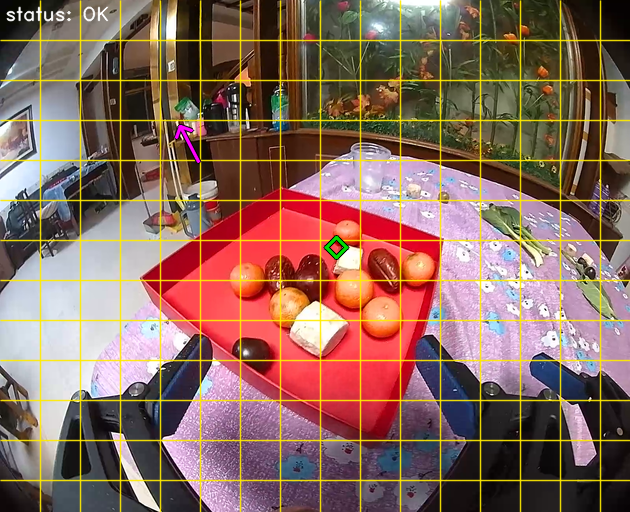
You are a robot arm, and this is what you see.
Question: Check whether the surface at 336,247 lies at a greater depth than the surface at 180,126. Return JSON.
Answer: {"result": false}

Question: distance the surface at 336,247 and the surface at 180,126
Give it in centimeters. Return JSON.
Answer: {"result_cm": 191.5}

